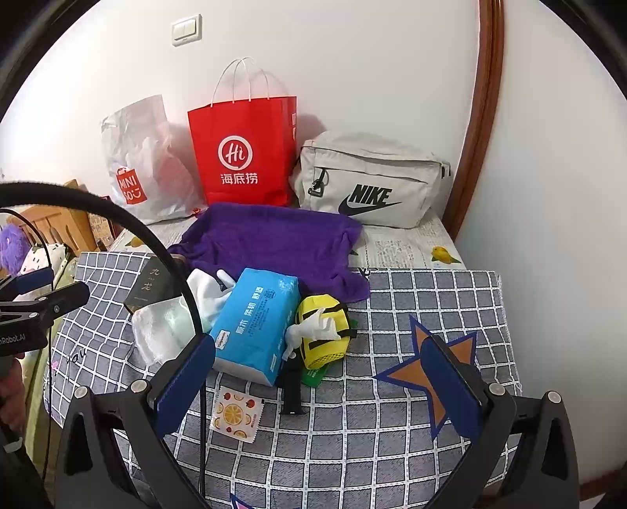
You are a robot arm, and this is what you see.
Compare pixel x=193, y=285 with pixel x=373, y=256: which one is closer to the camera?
pixel x=193, y=285
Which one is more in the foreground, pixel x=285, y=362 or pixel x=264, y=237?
pixel x=285, y=362
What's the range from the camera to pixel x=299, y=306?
35.4 centimeters
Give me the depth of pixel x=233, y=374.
28.3 centimeters
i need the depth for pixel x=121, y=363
26.2 centimeters
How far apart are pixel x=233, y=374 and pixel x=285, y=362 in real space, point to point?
7.4 centimeters
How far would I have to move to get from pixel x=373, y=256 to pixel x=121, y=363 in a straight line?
50.6 centimeters
